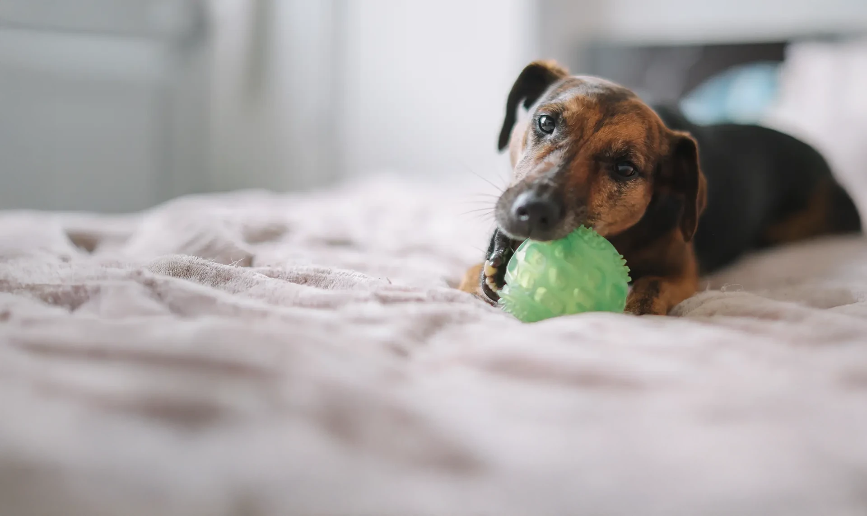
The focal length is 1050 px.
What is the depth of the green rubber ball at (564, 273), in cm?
54.6
